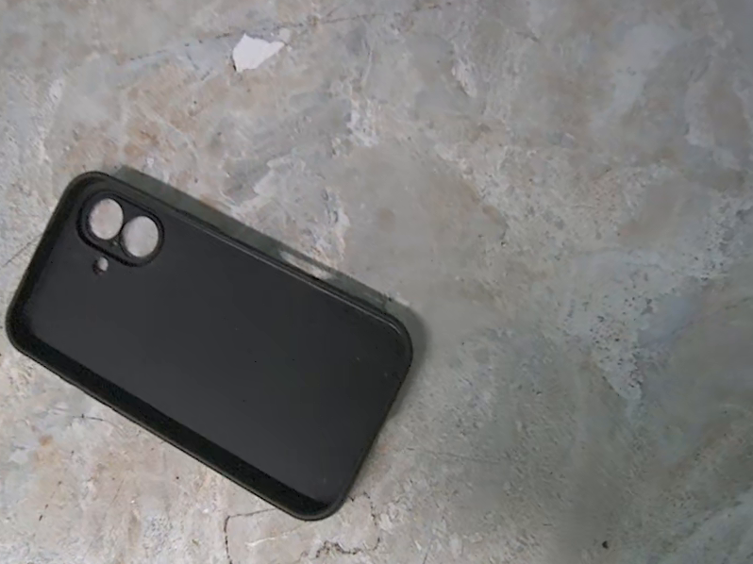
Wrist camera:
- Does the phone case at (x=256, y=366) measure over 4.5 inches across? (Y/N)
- N
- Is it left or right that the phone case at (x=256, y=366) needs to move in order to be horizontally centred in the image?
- right
